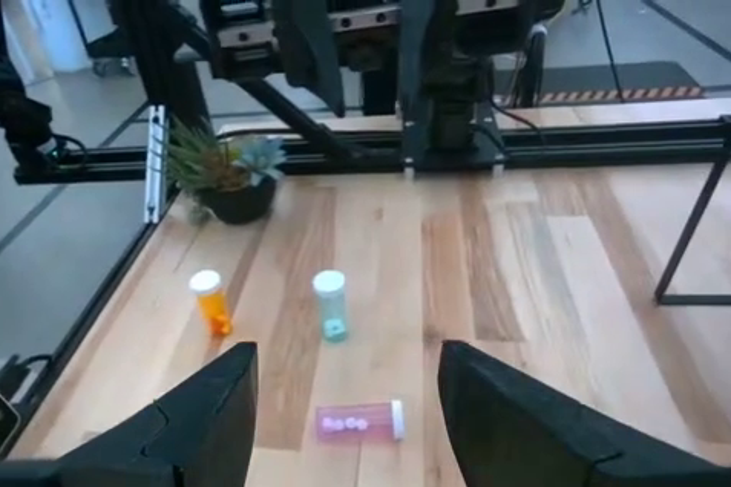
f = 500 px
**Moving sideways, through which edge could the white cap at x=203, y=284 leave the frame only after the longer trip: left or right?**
Right.

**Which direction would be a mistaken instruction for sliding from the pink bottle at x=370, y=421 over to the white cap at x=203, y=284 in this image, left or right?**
Right.

